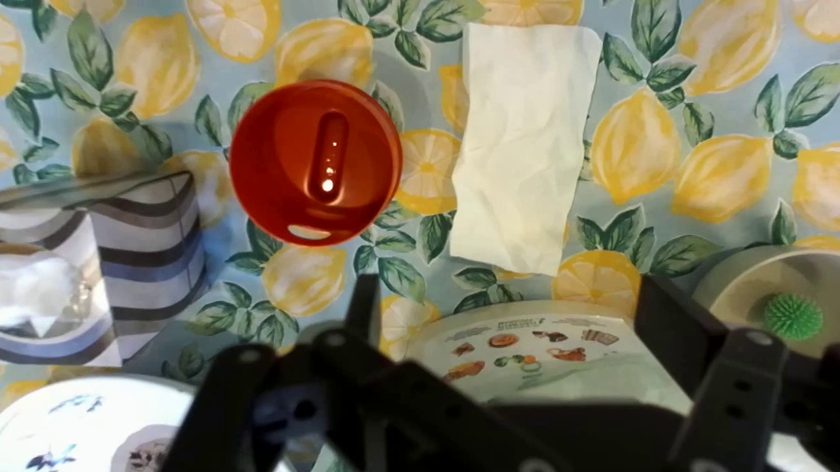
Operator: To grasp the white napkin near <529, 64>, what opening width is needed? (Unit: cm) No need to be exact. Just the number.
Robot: 10
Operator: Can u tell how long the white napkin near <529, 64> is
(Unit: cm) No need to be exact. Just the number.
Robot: 19
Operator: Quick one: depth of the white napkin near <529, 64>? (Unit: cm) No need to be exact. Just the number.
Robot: 36
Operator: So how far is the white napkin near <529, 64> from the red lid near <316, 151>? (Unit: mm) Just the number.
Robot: 181
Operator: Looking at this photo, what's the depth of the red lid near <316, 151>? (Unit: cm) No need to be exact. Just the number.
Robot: 40
